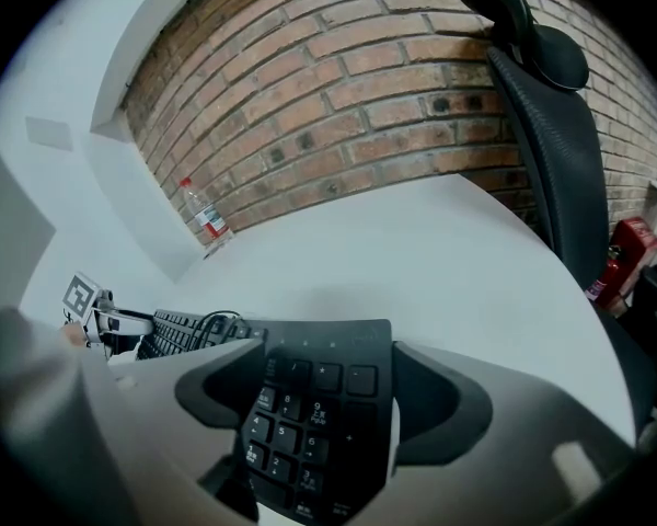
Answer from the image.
what depth is the spot at (472,243) at
A) 0.224 m B) 0.097 m C) 0.147 m D) 0.341 m
C) 0.147 m
Is the spot at (211,259) more remote from the camera than the spot at (400,304)?
A) No B) Yes
B) Yes
What's the straight distance from the spot at (211,259) over to the spot at (472,243)?
A) 0.571 m B) 0.960 m
A) 0.571 m
what is distance of the spot at (418,357) to the camera
A) 0.293 m B) 0.608 m C) 0.068 m D) 0.142 m
C) 0.068 m
What's the z-distance of the spot at (474,263) from the camera?
A) 0.258 m B) 0.130 m
B) 0.130 m
Estimate depth: the spot at (253,169).
A) 0.217 m B) 0.367 m
B) 0.367 m
0.4 m — is the spot at (300,277) closer than that to the camera?
A) No B) Yes
B) Yes
